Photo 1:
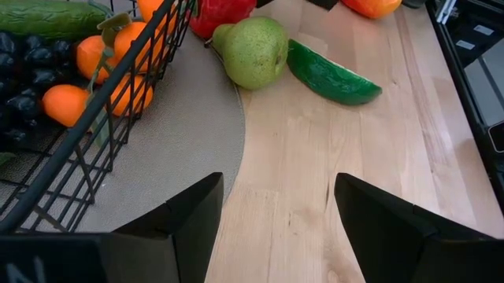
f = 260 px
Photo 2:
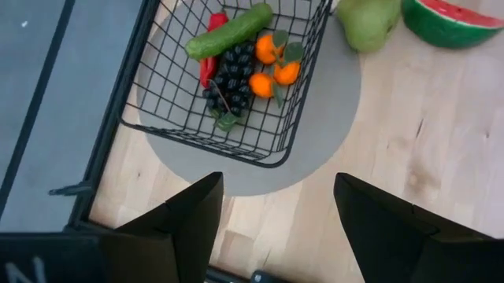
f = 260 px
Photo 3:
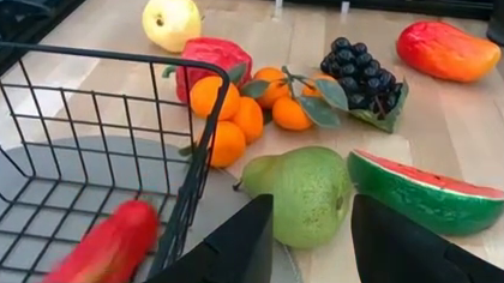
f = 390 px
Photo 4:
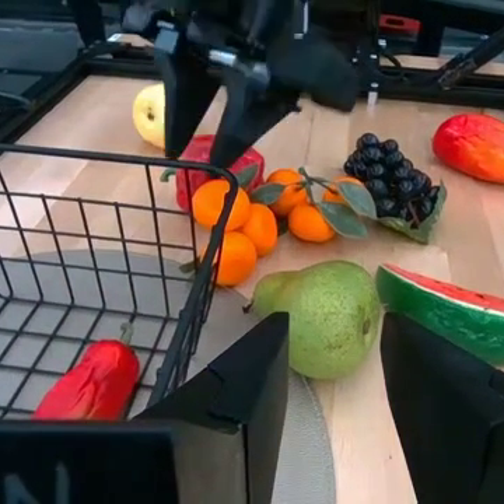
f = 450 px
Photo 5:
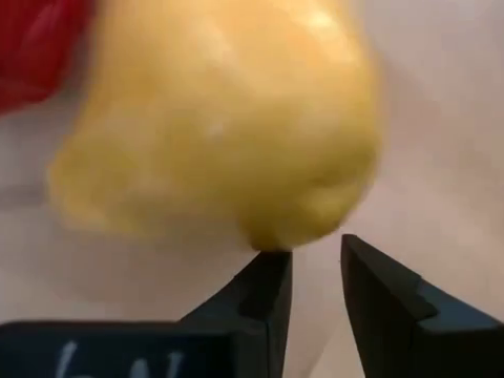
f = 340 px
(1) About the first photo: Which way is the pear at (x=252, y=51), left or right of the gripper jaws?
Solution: My answer: left.
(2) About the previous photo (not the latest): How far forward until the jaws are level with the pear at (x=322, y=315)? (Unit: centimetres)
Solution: Roughly 15.4 centimeters.
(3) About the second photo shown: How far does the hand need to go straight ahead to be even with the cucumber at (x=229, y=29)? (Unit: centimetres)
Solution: That'd be 32.3 centimeters.
